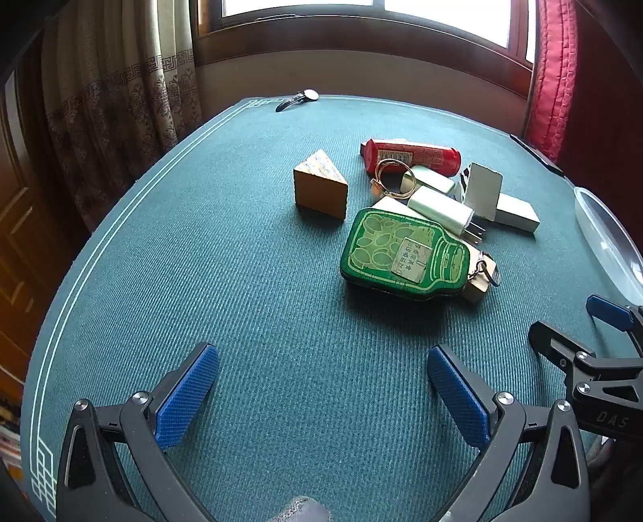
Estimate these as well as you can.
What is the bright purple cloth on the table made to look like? The cloth is blue-green, not purple.
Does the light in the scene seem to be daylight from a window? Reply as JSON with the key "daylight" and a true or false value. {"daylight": true}
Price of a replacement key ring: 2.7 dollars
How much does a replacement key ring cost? A replacement key ring costs 2.7 dollars.
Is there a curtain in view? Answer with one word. Yes
Taking depth into account, what's the distance between the red can at [412, 155] and the green table cloth at [241, 301]? Report lengths in cm. 17.7 cm.
Looking at this photo, what's the depth of the green bottle-shaped tin at [402, 253]? Report lengths in cm. 11.7 cm.
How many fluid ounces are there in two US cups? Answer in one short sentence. Two US cups hold 16 fluid ounces.
